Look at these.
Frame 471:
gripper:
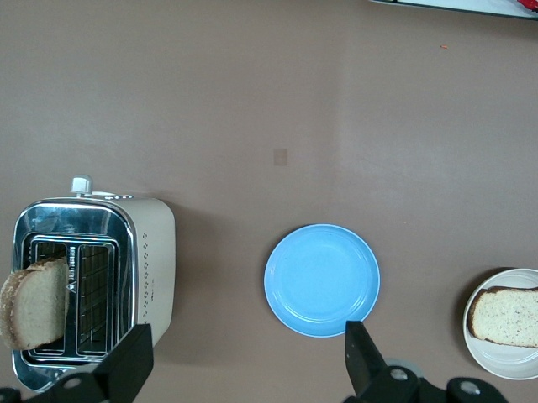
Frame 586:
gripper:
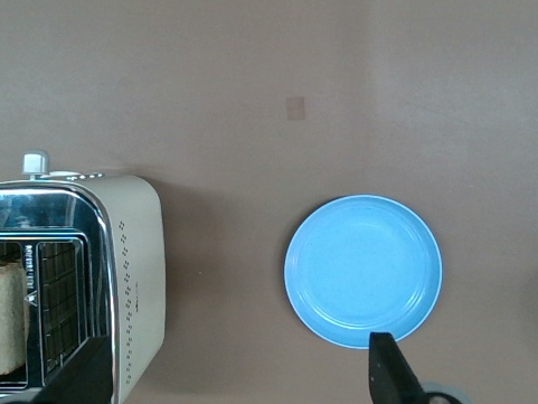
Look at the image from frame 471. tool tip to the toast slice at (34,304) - 34.6 centimetres
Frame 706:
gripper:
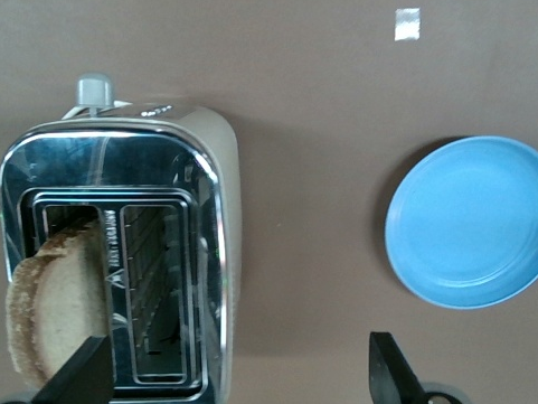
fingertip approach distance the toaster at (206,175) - 12.9 centimetres
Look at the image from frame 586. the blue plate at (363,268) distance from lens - 56.6 centimetres
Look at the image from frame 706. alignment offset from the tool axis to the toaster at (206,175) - left 3.3 centimetres; up 5.3 centimetres
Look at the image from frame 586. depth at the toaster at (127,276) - 43.5 centimetres
